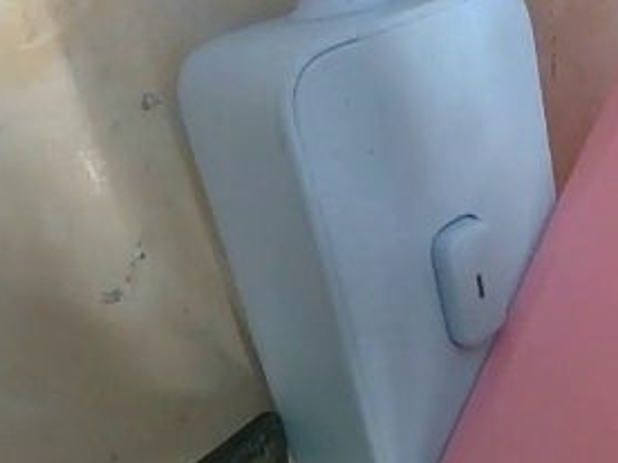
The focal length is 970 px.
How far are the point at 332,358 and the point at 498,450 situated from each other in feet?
0.085

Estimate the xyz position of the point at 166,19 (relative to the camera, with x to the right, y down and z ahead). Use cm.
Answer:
(-1.7, -2.7, 13.2)

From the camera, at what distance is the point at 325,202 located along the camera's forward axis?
0.117m

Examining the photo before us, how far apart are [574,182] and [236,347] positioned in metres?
0.055

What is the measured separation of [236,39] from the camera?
0.409 feet

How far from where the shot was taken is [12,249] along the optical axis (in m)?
0.127

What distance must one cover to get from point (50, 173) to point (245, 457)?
42mm

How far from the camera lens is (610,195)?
13.2cm

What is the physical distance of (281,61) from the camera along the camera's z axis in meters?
0.114

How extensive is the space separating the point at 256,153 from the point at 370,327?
0.026 meters

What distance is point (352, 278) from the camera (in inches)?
4.75

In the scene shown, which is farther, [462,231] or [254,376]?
[254,376]

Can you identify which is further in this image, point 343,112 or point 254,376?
point 254,376

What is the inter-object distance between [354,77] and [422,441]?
51 millimetres

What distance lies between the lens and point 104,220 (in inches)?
5.21

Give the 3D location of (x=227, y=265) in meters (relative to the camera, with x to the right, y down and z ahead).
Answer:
(-0.011, 0.005, 0.144)

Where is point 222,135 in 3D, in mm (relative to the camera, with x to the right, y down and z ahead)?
(-10, -11, 123)

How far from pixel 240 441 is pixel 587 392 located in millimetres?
46

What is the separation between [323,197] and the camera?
0.116m

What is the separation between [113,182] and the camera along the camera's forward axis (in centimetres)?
13.2
